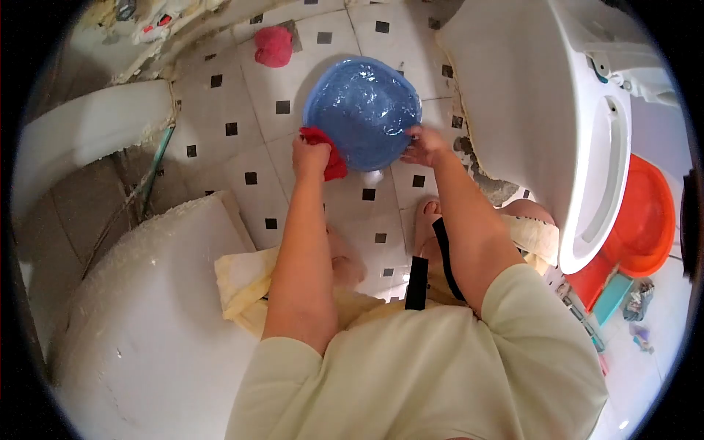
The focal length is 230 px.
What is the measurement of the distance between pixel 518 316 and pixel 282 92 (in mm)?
625

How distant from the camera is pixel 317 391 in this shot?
15.8 centimetres

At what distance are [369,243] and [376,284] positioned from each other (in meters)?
0.173

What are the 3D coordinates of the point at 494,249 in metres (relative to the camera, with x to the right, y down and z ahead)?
(0.184, 0.032, 0.256)

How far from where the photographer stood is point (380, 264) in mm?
750

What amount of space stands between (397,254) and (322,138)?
1.573 feet

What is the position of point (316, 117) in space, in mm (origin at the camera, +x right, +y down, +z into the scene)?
(-83, -235, 448)

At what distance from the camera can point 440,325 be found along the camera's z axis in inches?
8.43

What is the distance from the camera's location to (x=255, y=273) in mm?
288

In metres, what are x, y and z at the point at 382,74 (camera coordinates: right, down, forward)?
(0.061, -0.325, 0.407)

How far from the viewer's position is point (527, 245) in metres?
0.266

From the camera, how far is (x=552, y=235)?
24.4 centimetres

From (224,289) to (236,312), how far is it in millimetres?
39

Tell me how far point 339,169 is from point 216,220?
284mm

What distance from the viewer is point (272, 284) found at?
11.01 inches

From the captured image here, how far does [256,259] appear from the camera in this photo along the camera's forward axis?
30.3 cm

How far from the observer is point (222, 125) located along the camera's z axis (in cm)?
49.0
